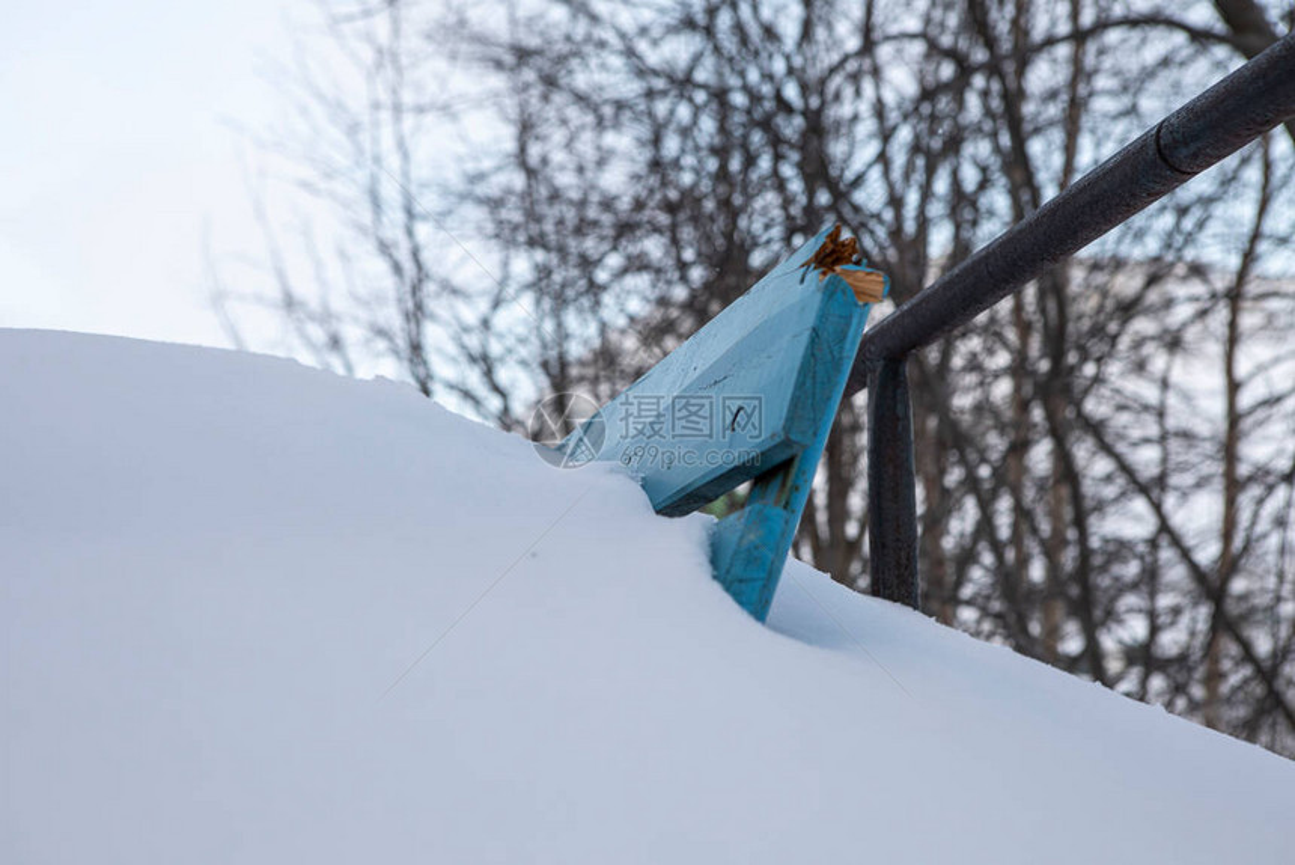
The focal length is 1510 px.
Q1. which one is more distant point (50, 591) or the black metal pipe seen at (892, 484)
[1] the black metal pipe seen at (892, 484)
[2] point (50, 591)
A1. [1] the black metal pipe seen at (892, 484)

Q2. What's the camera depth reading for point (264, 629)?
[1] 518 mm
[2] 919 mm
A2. [2] 919 mm

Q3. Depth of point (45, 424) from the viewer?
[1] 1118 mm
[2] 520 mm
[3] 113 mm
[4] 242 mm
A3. [1] 1118 mm

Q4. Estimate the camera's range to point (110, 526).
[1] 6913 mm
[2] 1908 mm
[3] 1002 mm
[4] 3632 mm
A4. [3] 1002 mm

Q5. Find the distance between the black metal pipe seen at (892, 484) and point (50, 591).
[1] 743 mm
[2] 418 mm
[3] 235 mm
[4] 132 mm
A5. [1] 743 mm

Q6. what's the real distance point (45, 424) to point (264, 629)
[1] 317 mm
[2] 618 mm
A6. [1] 317 mm

